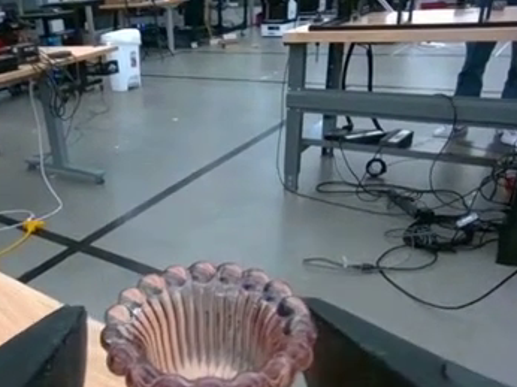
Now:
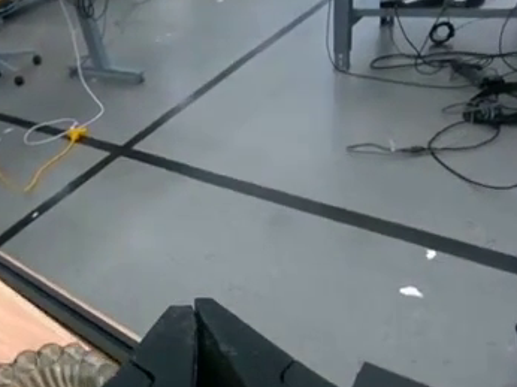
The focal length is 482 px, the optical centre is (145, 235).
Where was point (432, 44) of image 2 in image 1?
[368, 176]
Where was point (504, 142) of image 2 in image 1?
[442, 267]
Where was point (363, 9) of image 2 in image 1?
[311, 139]
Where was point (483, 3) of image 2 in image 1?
[411, 146]
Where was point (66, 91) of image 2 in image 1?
[23, 184]
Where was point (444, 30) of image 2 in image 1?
[377, 165]
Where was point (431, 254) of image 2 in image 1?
hidden
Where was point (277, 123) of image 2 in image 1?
[234, 232]
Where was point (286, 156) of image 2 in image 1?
[244, 264]
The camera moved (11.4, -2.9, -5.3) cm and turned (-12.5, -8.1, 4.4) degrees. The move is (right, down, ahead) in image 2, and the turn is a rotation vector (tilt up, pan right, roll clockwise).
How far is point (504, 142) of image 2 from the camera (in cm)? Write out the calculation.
In image 1: (442, 267)
Lens distortion: too large to triangulate
Estimated depth ≈ 174.5 cm
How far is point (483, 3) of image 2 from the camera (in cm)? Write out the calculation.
In image 1: (411, 146)
Lens distortion: too large to triangulate
Estimated depth ≈ 211.3 cm
